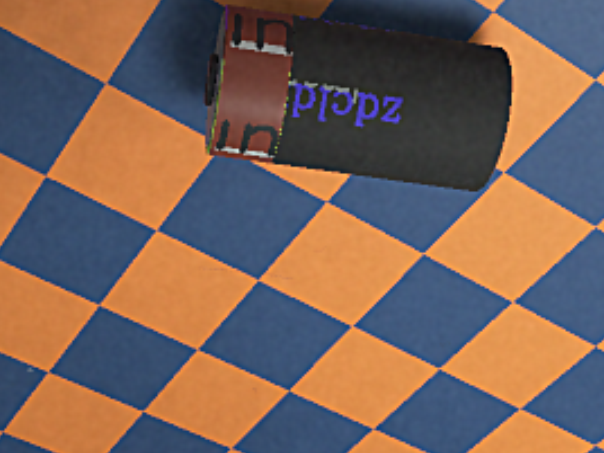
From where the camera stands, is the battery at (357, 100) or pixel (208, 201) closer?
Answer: the battery at (357, 100)
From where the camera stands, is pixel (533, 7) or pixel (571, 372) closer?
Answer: pixel (533, 7)
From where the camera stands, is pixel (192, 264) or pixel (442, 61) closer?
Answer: pixel (442, 61)
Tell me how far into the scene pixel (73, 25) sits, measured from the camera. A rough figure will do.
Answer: approx. 21cm
